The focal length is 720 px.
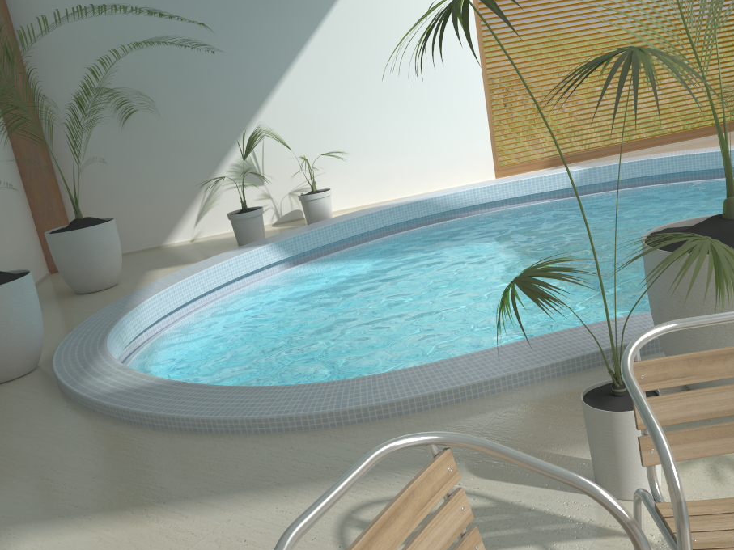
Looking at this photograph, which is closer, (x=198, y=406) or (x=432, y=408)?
(x=432, y=408)

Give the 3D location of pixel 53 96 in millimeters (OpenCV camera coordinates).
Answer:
(-3654, -2082, 8441)

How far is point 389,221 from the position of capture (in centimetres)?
846

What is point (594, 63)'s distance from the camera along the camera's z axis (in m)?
1.88

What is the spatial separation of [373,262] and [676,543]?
5876mm

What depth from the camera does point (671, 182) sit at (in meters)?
8.68

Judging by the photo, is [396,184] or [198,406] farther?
[396,184]

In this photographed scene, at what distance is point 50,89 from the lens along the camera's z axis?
27.6 ft

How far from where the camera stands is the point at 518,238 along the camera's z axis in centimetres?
726

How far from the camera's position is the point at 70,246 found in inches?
267

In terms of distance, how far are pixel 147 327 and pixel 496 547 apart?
178 inches

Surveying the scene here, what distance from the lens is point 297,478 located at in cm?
282

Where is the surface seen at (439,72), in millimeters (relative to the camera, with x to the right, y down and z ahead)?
(927, -2576, 9138)

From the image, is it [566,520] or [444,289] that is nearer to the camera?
[566,520]

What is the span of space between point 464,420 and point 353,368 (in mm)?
1612

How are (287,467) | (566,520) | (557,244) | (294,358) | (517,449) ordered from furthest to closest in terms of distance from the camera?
(557,244)
(294,358)
(287,467)
(517,449)
(566,520)

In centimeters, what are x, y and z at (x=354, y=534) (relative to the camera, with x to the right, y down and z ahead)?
(-4, 87, 239)

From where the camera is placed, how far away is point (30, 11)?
821 cm

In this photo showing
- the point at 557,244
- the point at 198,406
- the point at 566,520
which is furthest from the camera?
the point at 557,244

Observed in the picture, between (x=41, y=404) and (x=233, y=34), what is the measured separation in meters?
5.74

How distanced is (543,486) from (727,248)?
100 cm

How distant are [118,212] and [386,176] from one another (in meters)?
3.37

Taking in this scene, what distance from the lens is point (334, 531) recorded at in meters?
2.43
